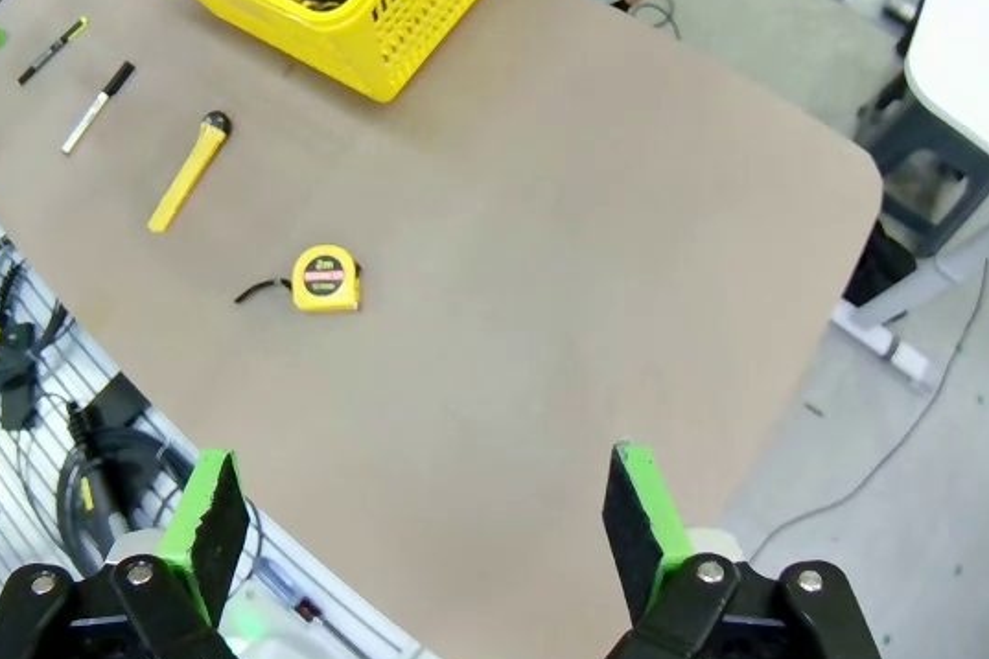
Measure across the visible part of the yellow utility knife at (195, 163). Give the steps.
Physical size: about 14.1 cm
Edge pixels: (160, 231), (223, 112)
Apparent size = sqrt((223 - 160)^2 + (231 - 112)^2) = 135 px
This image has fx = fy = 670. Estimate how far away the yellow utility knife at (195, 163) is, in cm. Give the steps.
Distance = focal length * physical size / apparent size = 670 * 14.1 / 135 = 70.0 cm
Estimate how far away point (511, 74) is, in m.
0.639
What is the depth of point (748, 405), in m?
0.500
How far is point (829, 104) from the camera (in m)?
1.512
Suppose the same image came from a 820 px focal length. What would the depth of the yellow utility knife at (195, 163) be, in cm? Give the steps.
Distance = focal length * physical size / apparent size = 820 * 14.1 / 135 = 85.6 cm
